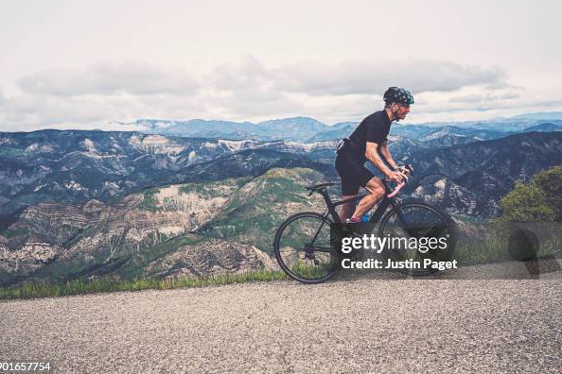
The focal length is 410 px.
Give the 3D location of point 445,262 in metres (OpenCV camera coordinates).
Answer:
(3.22, 1.48, 8.10)

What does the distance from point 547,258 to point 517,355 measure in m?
4.69

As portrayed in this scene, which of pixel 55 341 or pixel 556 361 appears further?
pixel 55 341

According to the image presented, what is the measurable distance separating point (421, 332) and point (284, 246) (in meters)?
2.93

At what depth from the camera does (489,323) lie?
5.52 metres

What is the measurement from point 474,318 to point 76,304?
6.78 metres

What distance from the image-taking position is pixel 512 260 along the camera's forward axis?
8541 millimetres

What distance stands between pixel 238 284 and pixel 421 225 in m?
3.78

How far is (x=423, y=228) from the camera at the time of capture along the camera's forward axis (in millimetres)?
7941

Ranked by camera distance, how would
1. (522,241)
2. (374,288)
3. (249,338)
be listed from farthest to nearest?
(522,241), (374,288), (249,338)

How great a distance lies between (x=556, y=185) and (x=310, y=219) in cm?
5315

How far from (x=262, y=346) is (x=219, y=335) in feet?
2.49

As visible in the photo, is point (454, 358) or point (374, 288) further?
point (374, 288)

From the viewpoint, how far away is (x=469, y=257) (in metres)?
8.76

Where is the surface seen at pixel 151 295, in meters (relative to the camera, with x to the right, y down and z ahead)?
(-2.50, 2.10, 7.98)

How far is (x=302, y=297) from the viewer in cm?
718

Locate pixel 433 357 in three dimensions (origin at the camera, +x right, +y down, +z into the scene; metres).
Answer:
(1.74, 1.94, 4.70)

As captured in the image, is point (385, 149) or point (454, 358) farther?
point (385, 149)

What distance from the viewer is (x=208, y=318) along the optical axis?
6418 millimetres

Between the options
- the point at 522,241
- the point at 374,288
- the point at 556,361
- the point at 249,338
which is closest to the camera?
the point at 556,361

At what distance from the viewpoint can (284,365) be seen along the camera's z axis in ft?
15.5

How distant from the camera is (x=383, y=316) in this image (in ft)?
19.6

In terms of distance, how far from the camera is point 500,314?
5.81 m
